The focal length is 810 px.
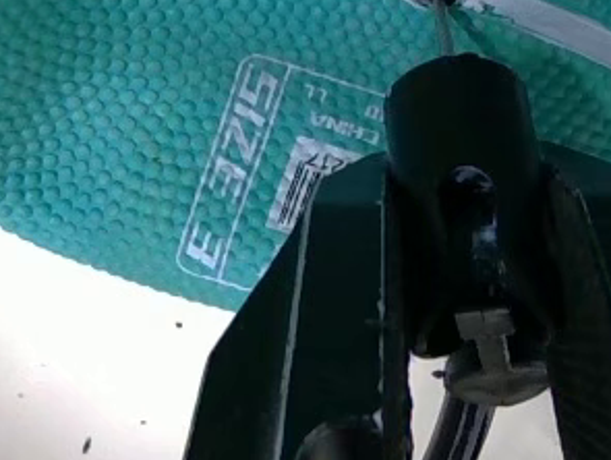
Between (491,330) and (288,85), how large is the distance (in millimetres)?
46

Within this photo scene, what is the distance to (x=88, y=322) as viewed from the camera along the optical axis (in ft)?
0.563

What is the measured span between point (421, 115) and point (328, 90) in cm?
2.5

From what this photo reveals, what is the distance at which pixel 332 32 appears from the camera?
0.108 m

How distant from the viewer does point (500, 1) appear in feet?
0.333

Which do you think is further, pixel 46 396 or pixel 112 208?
pixel 46 396

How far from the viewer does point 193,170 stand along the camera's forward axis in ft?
0.375

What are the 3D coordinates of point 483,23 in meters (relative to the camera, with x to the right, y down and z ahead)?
(0.024, -0.027, 0.104)

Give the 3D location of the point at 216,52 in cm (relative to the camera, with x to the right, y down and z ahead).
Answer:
(-1.2, -2.4, 10.9)

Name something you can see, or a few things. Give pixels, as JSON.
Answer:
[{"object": "needle", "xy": [444, 27]}]

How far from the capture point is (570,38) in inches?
3.93

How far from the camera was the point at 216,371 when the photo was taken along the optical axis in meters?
0.068

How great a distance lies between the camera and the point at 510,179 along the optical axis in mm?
84

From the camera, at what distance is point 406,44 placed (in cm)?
10.8

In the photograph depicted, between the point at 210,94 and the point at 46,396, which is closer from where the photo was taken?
the point at 210,94
